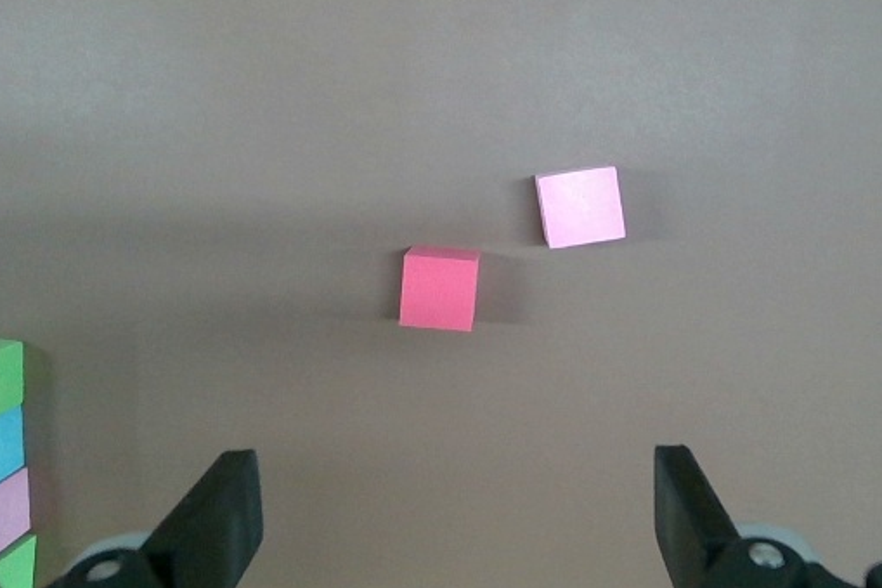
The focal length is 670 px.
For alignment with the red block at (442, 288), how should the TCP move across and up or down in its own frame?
3.5 centimetres to the left / 4.7 centimetres down

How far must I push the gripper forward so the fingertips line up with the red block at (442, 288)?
38.4 centimetres

